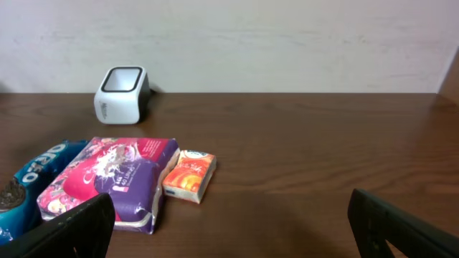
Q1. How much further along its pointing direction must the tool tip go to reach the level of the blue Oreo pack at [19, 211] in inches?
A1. 4.6 inches

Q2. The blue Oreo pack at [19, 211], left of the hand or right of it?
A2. Left

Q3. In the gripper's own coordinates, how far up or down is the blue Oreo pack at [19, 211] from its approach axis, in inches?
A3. 4.5 inches down

